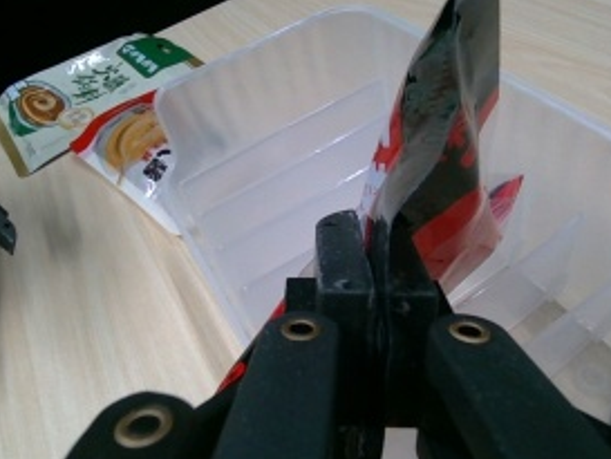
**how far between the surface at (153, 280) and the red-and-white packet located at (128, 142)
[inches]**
5.0 in.

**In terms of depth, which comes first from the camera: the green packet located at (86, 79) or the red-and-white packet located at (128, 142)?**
The red-and-white packet.

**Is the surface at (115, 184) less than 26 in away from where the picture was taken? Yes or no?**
Yes.

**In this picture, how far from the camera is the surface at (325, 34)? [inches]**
10.6 in.

